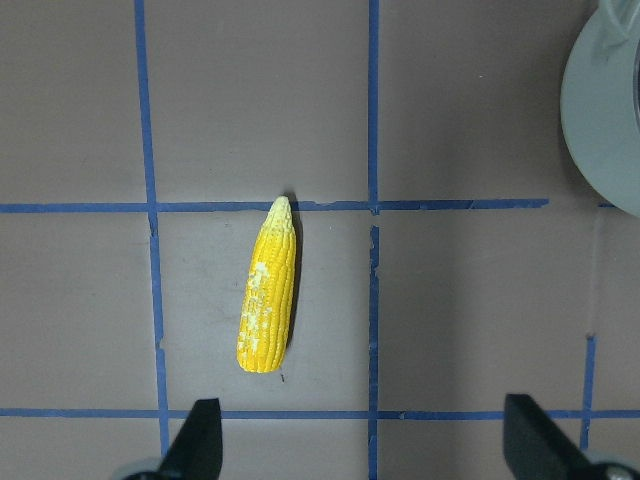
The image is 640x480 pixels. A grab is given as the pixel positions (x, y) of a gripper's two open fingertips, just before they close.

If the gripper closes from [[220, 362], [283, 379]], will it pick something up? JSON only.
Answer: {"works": false, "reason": "slips"}

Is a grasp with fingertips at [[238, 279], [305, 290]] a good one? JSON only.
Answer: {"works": true}

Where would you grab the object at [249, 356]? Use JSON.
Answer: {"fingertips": [[240, 277], [304, 287]]}

